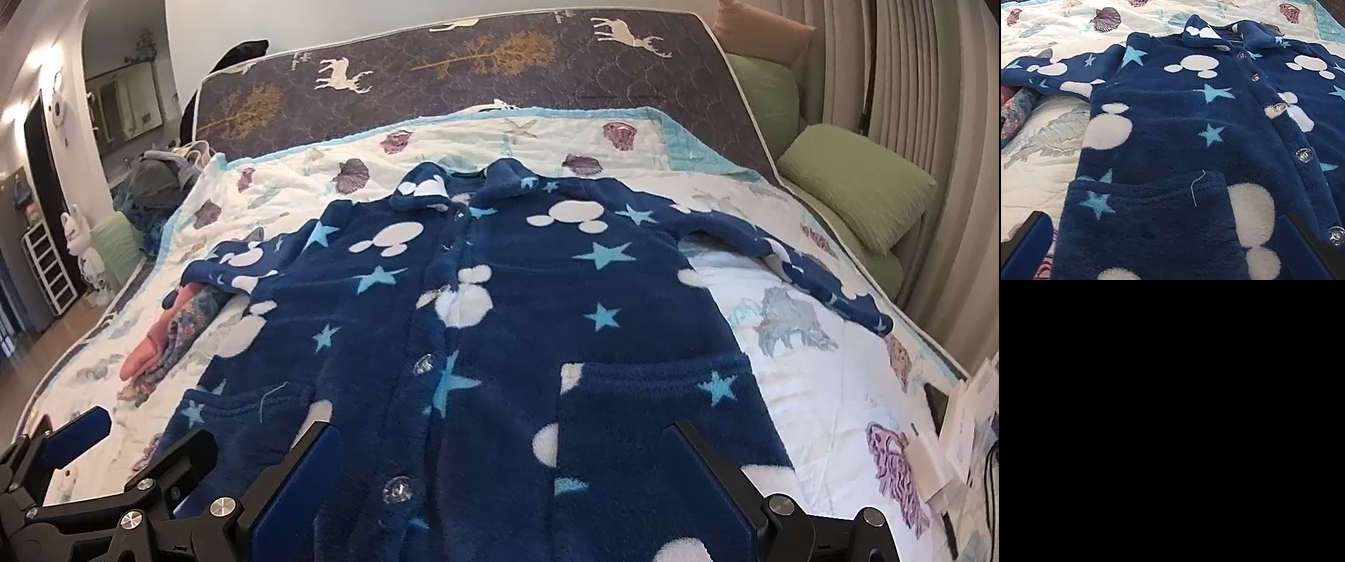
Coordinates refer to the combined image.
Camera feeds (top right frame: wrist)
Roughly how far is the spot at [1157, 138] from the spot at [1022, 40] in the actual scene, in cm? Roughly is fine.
approx. 79 cm
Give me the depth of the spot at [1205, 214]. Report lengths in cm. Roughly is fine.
approx. 19 cm
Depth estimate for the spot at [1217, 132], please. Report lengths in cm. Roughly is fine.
approx. 25 cm
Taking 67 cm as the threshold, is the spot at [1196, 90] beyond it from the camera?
no
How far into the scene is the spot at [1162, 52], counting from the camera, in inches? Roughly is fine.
approx. 17 in
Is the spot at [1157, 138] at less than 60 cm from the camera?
yes
